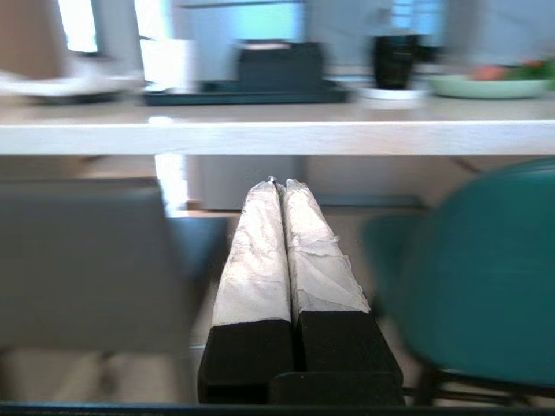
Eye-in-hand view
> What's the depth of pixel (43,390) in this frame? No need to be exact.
Its depth is about 103 cm.
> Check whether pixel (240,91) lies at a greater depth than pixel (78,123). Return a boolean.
True
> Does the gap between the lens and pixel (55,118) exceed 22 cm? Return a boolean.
True
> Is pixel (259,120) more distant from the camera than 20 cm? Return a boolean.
True
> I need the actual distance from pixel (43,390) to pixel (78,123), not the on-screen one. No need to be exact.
They're about 97 cm apart.
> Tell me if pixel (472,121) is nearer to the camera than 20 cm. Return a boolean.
False
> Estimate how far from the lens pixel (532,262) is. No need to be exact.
39 cm or so.
